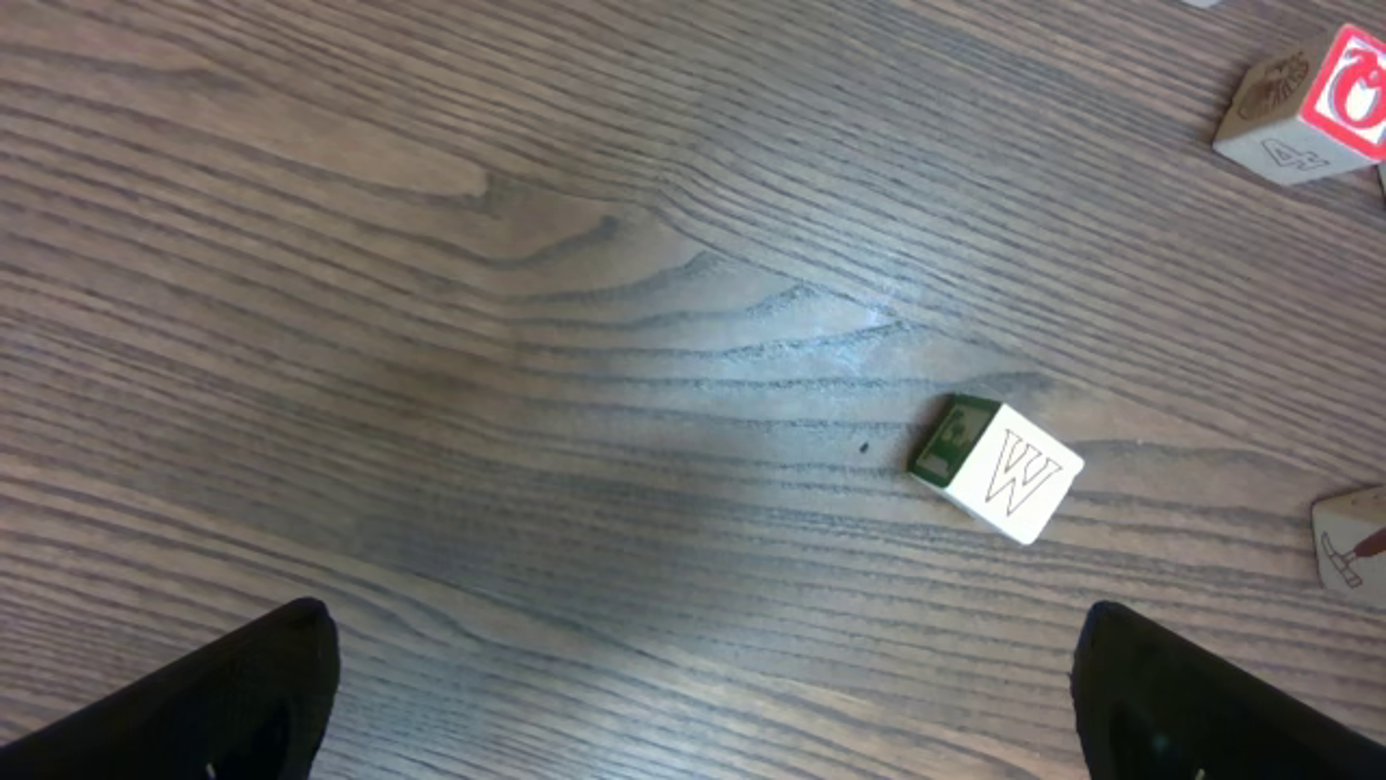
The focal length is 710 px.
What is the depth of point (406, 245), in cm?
20.6
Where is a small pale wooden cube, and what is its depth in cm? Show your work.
Position in the image: (999, 466)
Endpoints: (938, 428), (1057, 503)
Apparent size = √((1057 - 938)² + (503 - 428)²) = 141 px
True size ≈ 3.8 cm
Depth = focal length × true size / apparent size = 710 × 3.8 / 141 = 19.1 cm
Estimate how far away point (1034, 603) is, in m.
0.231
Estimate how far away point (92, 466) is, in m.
0.201
